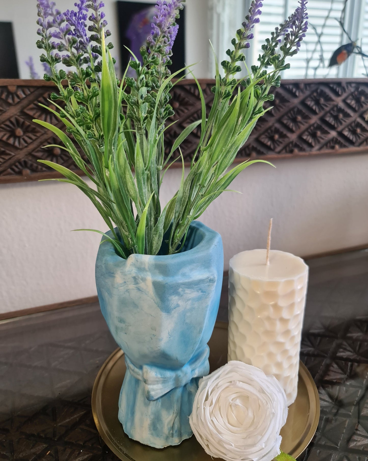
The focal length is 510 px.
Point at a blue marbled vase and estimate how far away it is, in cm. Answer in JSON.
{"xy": [162, 330], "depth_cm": 32.9}
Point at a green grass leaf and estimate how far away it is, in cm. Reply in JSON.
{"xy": [142, 229], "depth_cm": 32.6}
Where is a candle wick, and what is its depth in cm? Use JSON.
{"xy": [269, 243], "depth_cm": 40.0}
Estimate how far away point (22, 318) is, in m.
0.527
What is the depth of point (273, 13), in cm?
52.0
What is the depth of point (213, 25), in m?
0.483
